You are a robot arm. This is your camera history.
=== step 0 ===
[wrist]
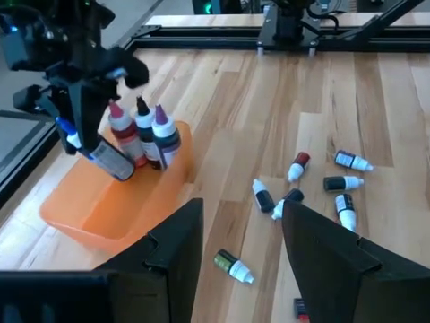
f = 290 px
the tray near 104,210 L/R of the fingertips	left
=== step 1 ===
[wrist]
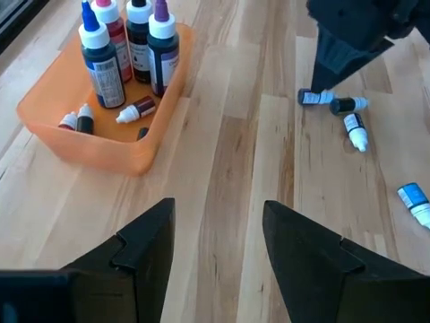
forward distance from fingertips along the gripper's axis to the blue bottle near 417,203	158 mm
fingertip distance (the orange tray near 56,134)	214 mm
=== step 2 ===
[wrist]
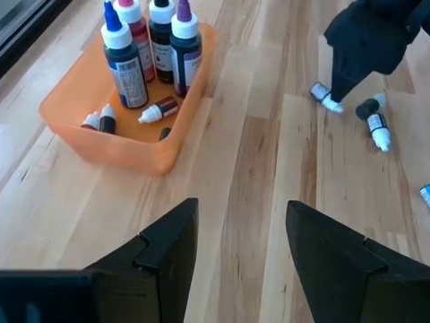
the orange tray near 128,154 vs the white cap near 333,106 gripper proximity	the orange tray
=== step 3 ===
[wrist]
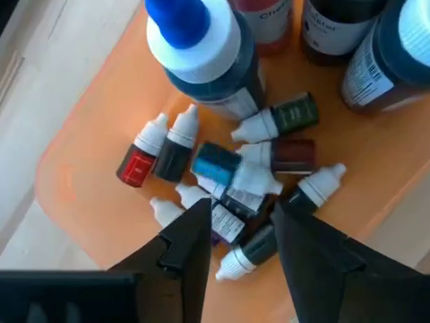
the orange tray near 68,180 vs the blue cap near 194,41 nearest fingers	the blue cap
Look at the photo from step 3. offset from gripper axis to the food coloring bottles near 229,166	left: 6 mm, up: 2 mm
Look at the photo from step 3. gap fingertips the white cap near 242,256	61 mm
